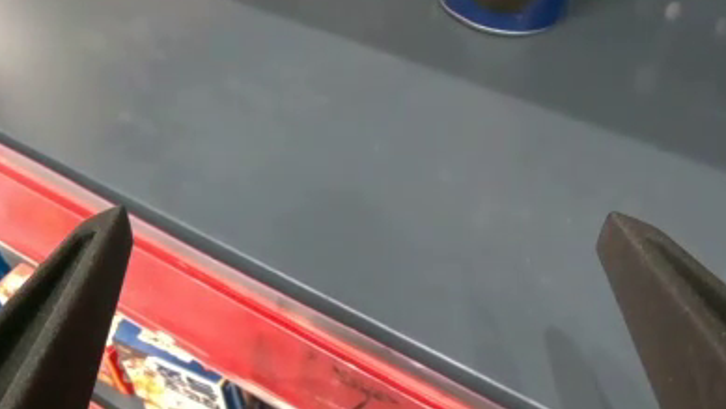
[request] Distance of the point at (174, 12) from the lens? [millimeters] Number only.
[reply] 298
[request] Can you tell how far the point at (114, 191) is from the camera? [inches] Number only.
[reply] 8.9
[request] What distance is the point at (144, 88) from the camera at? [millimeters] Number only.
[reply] 261
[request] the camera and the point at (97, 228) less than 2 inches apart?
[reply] No.
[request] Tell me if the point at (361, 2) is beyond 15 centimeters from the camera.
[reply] Yes.
